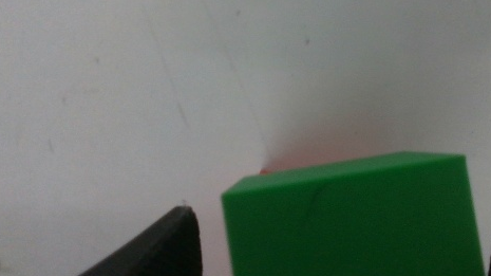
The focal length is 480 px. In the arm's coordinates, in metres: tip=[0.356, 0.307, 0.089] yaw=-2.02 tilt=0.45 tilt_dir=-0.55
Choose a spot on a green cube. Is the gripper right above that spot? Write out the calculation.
Green cube: pixel (350, 238)
Spot straight below the gripper: (344, 246)
Gap right in the picture ≈ -0.001 m
Gap up in the picture ≈ 0.005 m
Picture right, in the arm's axes = (cos(yaw), sin(yaw)) = (cos(-2.02), sin(-2.02)) = (-0.434, -0.901)
Picture up, in the arm's axes = (-sin(yaw), cos(yaw)) = (0.901, -0.434)
Move = gap right · picture right + gap up · picture up = -0.001 · (-0.434, -0.901) + 0.005 · (0.901, -0.434) = (0.005, -0.001) m
Target = tip + move = (0.356, 0.307) + (0.005, -0.001) = (0.361, 0.306) m
Distance to move = √(0.005² + (-0.001)²) = 0.005 m
Lined up (within 0.02 m)? 0.005 < 0.02, so yes
